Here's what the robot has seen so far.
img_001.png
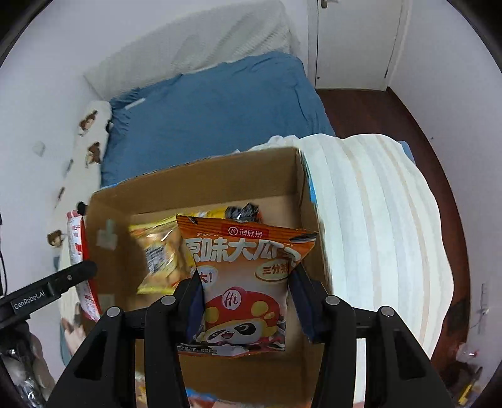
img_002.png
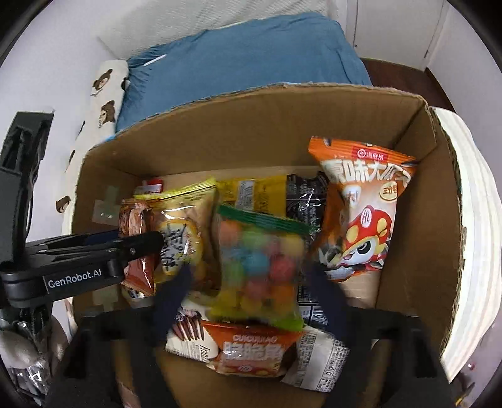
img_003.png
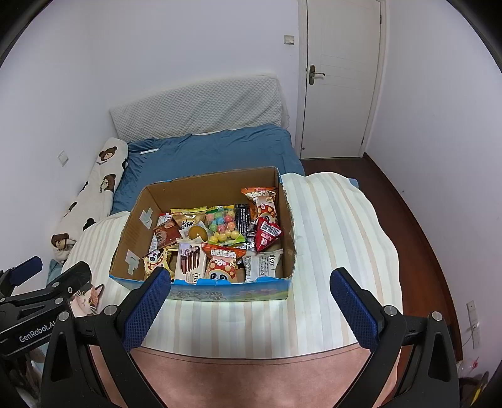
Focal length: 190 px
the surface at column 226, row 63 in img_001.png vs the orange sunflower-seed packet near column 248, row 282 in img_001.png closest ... the orange sunflower-seed packet near column 248, row 282 in img_001.png
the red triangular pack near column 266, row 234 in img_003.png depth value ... 0.34 m
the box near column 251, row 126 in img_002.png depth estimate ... 0.10 m
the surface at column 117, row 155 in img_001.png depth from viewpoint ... 0.91 m
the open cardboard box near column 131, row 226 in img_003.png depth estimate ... 0.38 m
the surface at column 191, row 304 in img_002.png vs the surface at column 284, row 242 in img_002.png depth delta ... 0.03 m
